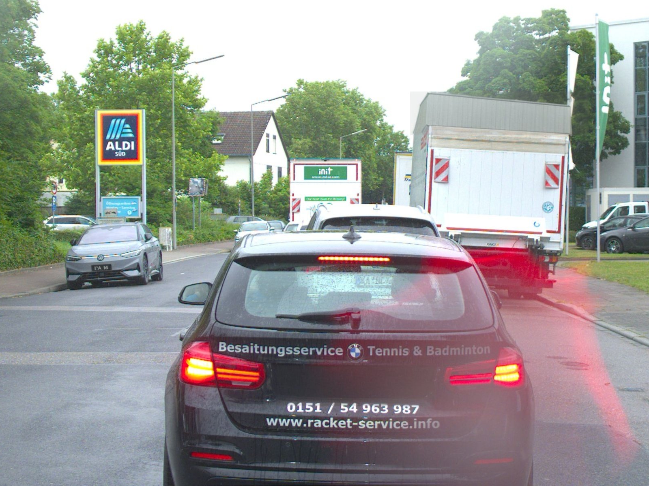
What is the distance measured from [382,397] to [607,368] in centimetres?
908

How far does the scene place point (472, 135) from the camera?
25064 mm

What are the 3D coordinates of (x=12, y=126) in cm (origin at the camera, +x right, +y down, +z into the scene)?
(-905, -337, 4027)

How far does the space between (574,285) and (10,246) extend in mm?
14728

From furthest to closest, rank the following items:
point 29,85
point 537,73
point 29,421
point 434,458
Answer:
1. point 537,73
2. point 29,85
3. point 29,421
4. point 434,458

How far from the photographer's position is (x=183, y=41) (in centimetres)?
7330

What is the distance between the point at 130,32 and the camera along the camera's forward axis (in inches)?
2917

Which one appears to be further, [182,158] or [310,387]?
[182,158]

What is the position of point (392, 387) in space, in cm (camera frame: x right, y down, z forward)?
(30, 63, 605)

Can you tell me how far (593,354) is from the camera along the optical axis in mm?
15972

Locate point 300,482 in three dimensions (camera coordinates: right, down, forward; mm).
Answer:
(-100, 1008, 5881)

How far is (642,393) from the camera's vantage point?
12.5 m

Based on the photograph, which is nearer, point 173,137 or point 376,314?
point 376,314

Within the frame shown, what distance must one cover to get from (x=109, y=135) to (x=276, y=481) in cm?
5731

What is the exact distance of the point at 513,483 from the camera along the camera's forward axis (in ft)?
19.5

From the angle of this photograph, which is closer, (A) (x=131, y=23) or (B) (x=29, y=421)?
(B) (x=29, y=421)

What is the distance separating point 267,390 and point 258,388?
0.22 feet

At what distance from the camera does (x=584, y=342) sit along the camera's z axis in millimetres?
17728

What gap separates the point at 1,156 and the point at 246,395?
106ft

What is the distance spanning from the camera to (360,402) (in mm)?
5993

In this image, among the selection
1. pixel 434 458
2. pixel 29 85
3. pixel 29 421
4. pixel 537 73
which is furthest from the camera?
pixel 537 73

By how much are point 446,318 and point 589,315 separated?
1666cm

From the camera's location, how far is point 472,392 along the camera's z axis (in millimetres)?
6021
